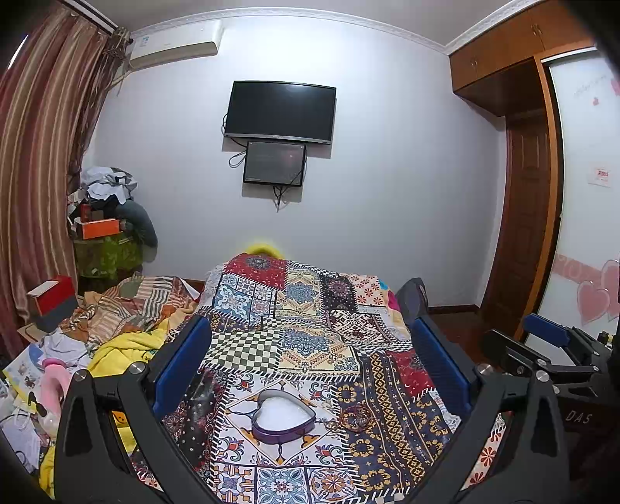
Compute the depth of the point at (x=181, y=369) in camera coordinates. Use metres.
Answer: ~0.079 m.
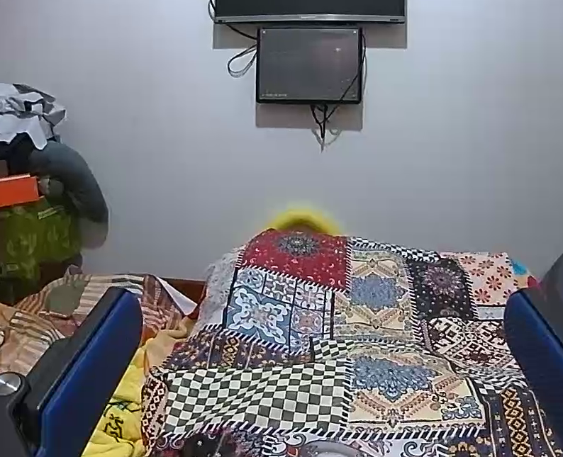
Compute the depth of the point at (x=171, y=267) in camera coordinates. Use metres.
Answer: ~1.882 m.
